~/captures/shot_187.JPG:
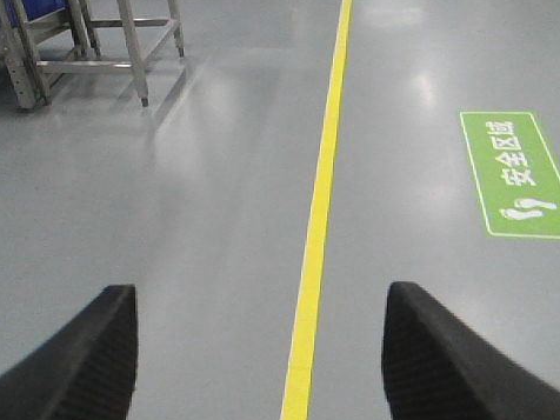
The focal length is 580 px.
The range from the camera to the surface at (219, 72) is 280 centimeters.
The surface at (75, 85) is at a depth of 279 centimeters.
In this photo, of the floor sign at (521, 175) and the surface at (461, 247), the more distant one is the floor sign at (521, 175).
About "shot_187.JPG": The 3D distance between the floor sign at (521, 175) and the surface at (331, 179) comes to 63 centimeters.
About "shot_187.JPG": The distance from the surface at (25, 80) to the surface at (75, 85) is 30 centimeters.
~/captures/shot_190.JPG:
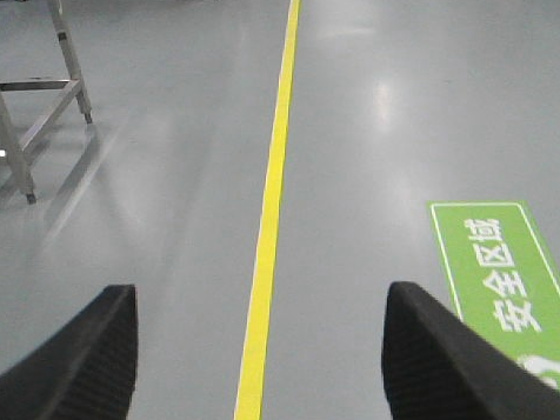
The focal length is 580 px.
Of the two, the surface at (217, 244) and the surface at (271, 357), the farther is the surface at (217, 244).
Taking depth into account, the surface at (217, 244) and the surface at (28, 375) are 167 centimeters apart.
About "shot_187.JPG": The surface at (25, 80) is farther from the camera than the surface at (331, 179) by 51 centimeters.
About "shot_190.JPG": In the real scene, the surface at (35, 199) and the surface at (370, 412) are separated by 134 centimeters, point to point.
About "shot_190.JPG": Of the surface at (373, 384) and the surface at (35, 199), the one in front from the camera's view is the surface at (373, 384).
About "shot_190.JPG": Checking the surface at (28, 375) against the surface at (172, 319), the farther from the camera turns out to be the surface at (172, 319).
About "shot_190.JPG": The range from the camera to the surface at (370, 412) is 128 centimeters.
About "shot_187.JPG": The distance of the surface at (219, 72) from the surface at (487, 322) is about 182 centimeters.
